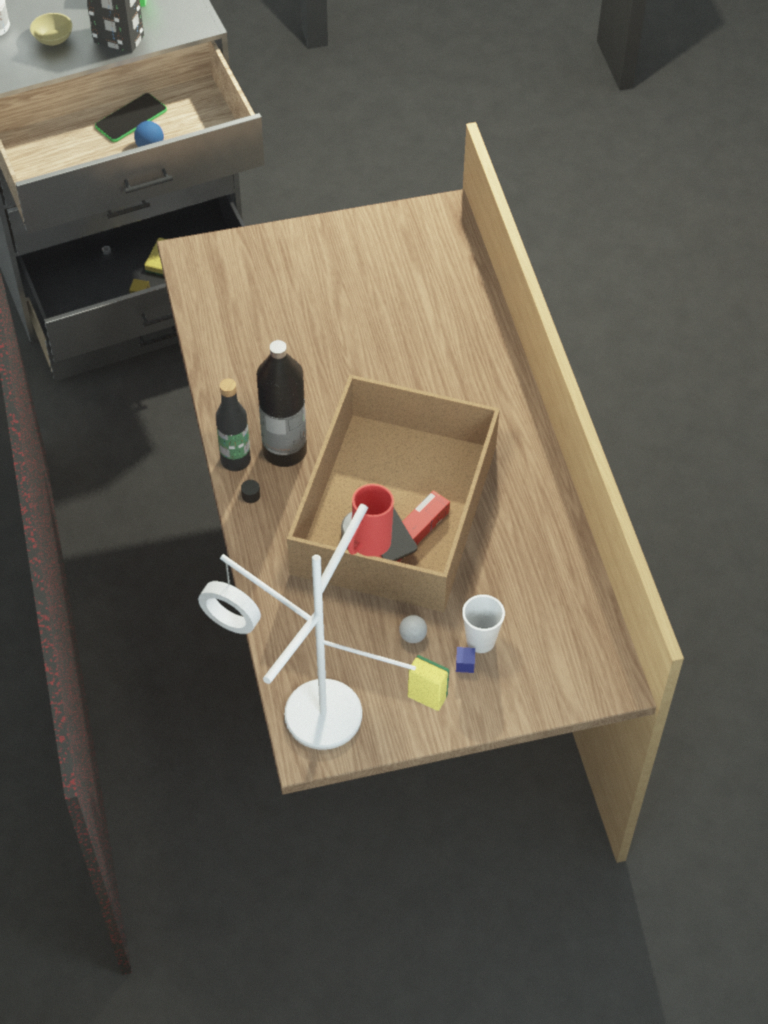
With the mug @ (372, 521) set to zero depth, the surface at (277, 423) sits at forty-seven centimetres.
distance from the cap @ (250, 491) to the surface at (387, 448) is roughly twenty-nine centimetres
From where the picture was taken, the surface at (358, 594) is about three hundred thirty-one centimetres away.
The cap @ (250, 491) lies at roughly three hundred forty-one centimetres from the camera.
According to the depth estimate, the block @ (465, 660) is three hundred nineteen centimetres from the camera.
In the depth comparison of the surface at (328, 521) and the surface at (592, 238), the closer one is the surface at (328, 521).
